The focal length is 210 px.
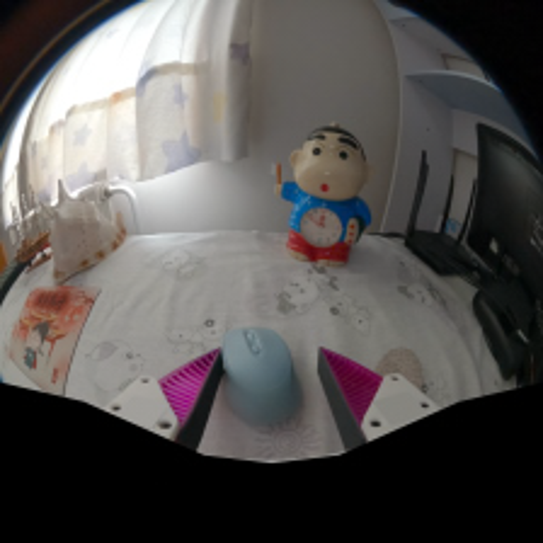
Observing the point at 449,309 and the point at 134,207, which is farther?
the point at 134,207

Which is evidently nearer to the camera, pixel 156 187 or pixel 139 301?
pixel 139 301

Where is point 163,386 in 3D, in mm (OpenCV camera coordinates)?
(-57, 61, 88)

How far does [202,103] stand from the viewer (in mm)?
413

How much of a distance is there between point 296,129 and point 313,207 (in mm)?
355

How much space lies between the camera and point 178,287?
10.90 inches

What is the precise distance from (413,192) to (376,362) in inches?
23.89

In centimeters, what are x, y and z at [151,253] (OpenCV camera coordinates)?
(-22.0, -3.2, 34.4)

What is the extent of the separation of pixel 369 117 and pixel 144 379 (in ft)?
2.35

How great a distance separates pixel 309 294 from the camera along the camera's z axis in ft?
0.92

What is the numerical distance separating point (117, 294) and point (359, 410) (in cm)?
32.2

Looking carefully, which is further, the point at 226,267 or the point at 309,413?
the point at 226,267

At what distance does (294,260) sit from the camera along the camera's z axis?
0.34 metres

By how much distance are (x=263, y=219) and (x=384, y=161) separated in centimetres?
43.2

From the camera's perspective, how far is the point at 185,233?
1.341 ft

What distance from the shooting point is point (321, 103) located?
1.425 ft

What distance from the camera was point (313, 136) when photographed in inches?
9.82

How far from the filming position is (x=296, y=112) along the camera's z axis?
456 millimetres

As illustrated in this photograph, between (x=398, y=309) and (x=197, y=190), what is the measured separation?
591mm

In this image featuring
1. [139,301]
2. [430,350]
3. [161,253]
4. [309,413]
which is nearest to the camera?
[309,413]

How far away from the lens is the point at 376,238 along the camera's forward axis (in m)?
0.43

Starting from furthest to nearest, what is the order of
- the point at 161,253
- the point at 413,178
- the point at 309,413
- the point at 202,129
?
the point at 413,178
the point at 202,129
the point at 161,253
the point at 309,413

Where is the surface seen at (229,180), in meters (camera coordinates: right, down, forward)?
(-0.123, -0.260, 0.567)
